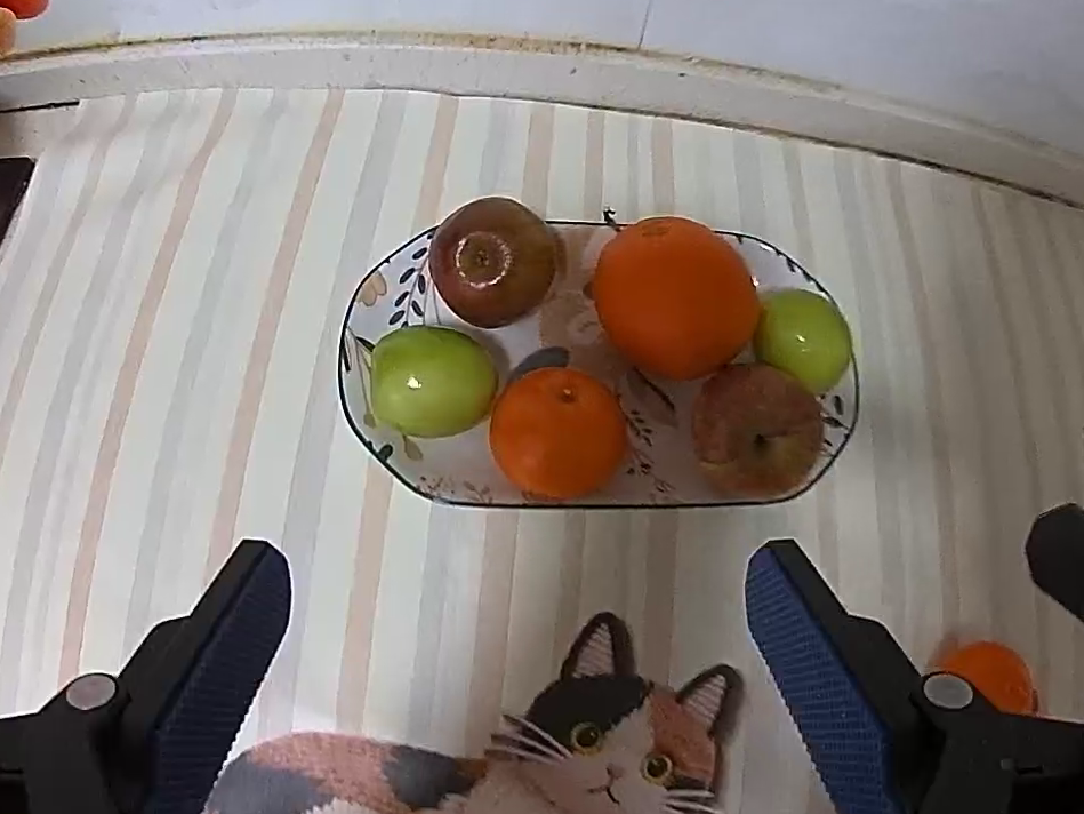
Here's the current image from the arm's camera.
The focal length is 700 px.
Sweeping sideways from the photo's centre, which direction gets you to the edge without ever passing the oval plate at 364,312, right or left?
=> Right.
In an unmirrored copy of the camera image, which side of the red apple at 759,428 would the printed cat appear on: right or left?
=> Left.
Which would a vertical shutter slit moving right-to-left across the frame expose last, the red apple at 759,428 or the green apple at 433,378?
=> The green apple.
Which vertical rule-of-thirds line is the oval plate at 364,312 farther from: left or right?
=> Right.
